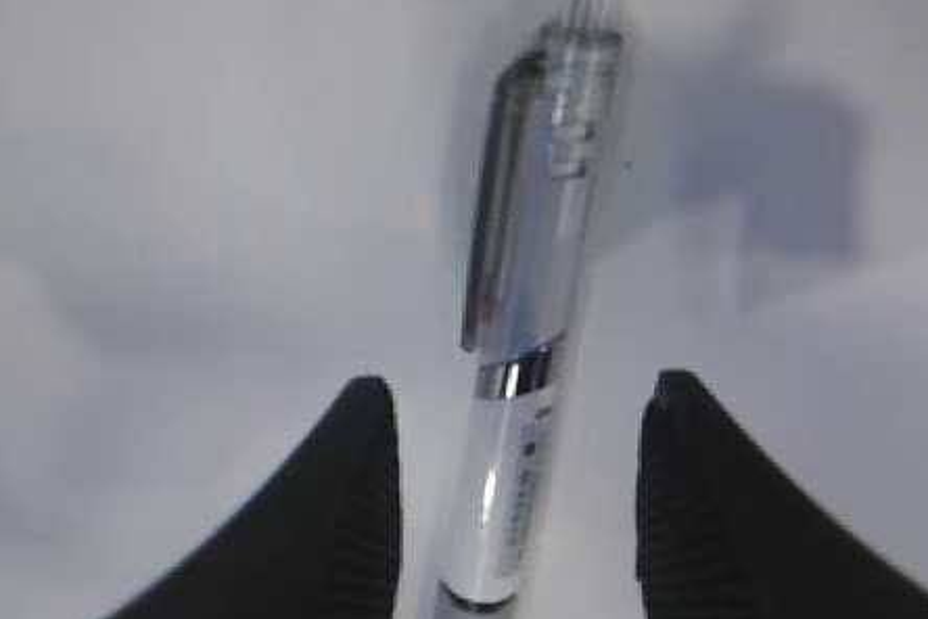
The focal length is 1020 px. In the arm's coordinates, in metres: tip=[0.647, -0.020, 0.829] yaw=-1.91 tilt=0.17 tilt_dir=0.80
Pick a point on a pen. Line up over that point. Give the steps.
Pen: pixel (531, 354)
Where the gripper would land: (533, 319)
Offset right in the picture: about 0.001 m
Offset up in the picture: about -0.005 m
Picture right, in the arm's axes = (cos(yaw), sin(yaw)) = (cos(-1.91), sin(-1.91)) = (-0.333, -0.943)
Picture up, in the arm's axes = (-sin(yaw), cos(yaw)) = (0.943, -0.333)
Move = offset right * picture right + offset up * picture up = 0.001 * (-0.333, -0.943) + (-0.005) * (0.943, -0.333) = (-0.005, 0.001) m
Goal = tip + move = (0.647, -0.020) + (-0.005, 0.001) = (0.642, -0.019) m
Distance to move = sqrt((-0.005)^2 + 0.001^2) = 0.005 m
Lined up before moving (within 0.02 m)? 0.005 < 0.02, so yes
